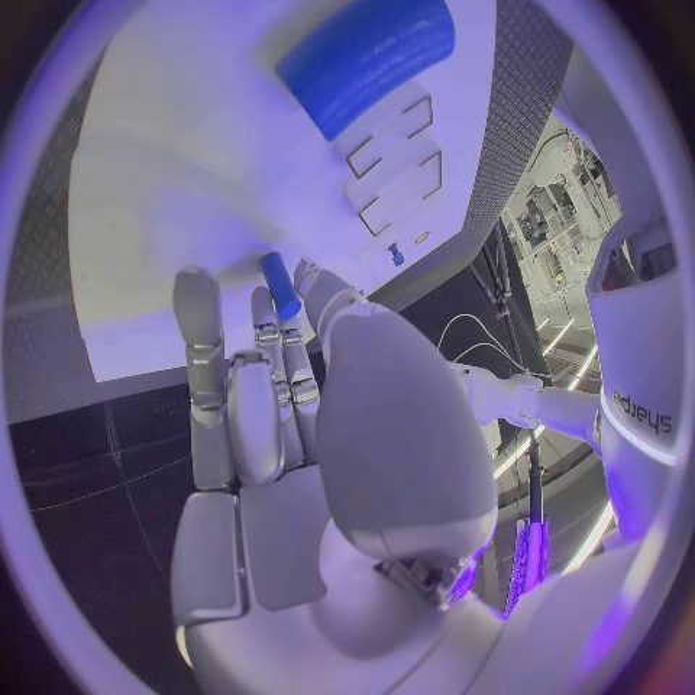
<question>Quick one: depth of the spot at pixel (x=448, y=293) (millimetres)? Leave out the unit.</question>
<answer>688</answer>
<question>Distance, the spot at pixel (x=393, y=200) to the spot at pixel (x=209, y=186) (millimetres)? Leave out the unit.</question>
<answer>118</answer>
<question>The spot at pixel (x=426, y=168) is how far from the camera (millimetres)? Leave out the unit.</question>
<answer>105</answer>
